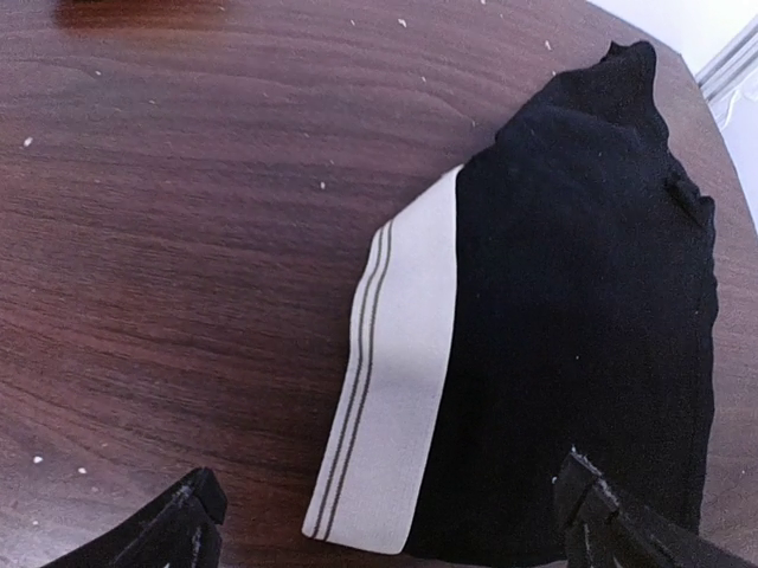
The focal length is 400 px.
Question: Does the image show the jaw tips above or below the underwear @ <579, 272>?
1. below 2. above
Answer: 1. below

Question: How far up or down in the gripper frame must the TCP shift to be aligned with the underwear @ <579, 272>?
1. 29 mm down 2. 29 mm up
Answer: 2. 29 mm up

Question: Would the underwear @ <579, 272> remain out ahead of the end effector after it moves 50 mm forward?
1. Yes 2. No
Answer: 1. Yes

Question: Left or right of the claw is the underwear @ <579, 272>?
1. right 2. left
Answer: 1. right

